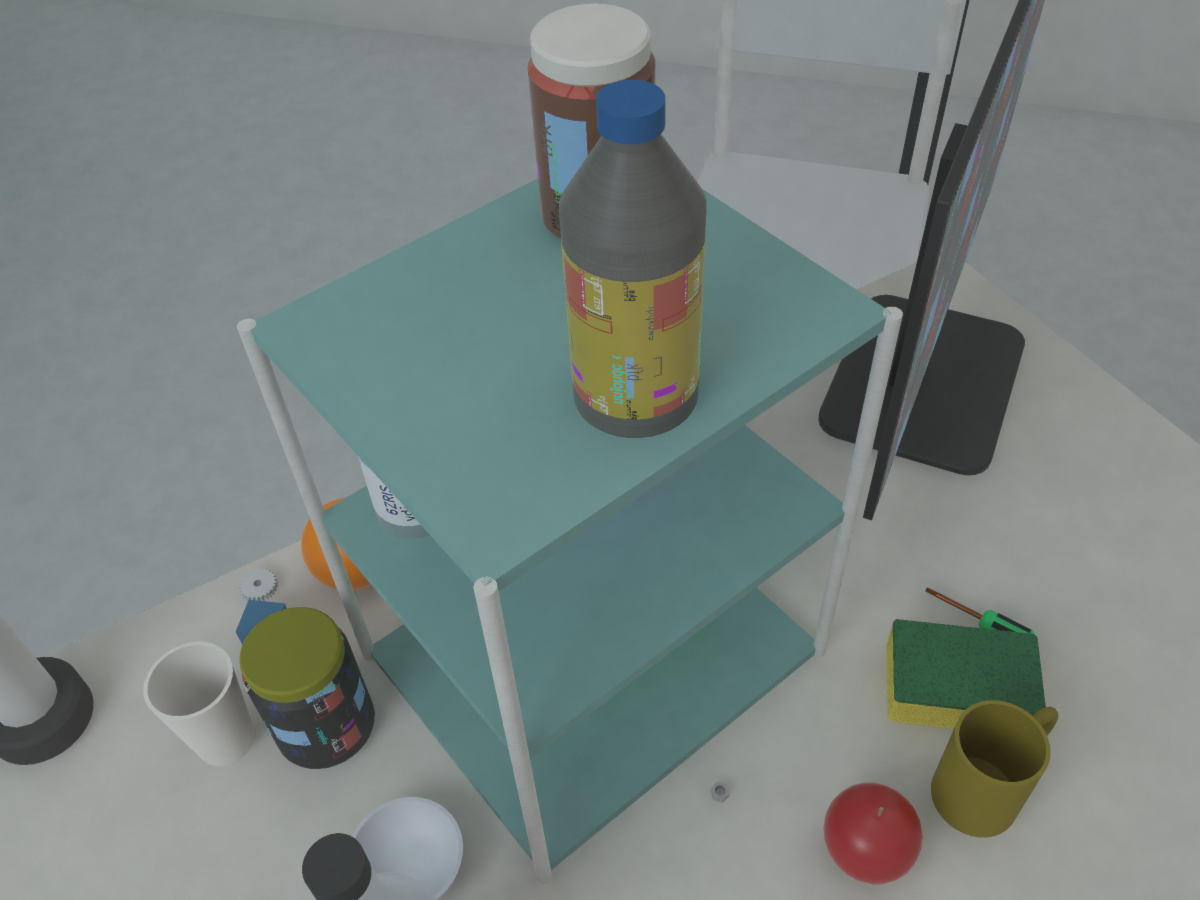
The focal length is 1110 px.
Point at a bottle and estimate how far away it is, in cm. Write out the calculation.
Position in the image: (633, 270)
Endpoints: (563, 259), (704, 259)
Apparent size = 704 − 563 = 141 px
Actual size ≈ 6.7 cm
Depth = focal length × actual size / apparent size = 1110 × 6.7 / 141 = 52.7 cm
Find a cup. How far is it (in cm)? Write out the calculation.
Position in the image: (193, 690)
Endpoints: (163, 656), (251, 744)
Apparent size = √((251 − 163)² + (744 − 656)²) = 124 px
Actual size ≈ 10.2 cm
Depth = focal length × actual size / apparent size = 1110 × 10.2 / 124 = 91.3 cm
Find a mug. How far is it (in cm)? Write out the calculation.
Position in the image: (999, 756)
Endpoints: (963, 832), (1018, 707)
Apparent size = √((1018 − 963)² + (832 − 707)²) = 137 px
Actual size ≈ 10.5 cm
Depth = focal length × actual size / apparent size = 1110 × 10.5 / 137 = 85.1 cm
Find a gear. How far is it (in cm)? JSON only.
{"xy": [258, 579], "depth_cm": 99.7}
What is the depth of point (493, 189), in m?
2.929
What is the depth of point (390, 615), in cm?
97.7
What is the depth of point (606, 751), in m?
0.874
